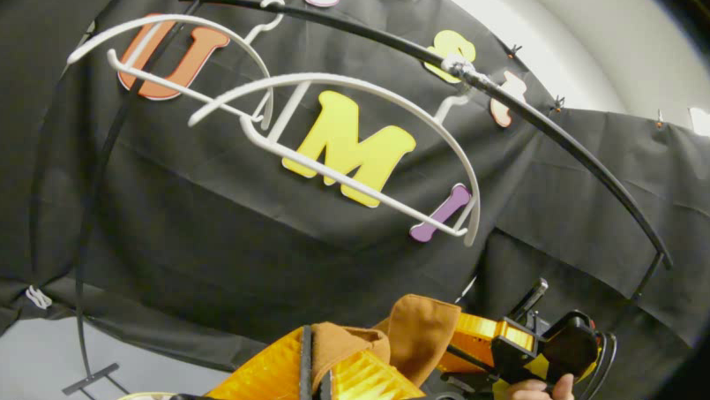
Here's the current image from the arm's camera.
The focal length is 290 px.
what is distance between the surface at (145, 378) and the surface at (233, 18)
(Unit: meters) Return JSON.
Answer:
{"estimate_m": 1.364}
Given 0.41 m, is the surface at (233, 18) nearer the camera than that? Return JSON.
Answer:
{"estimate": false}
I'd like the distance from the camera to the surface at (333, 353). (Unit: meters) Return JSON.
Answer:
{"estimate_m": 0.101}
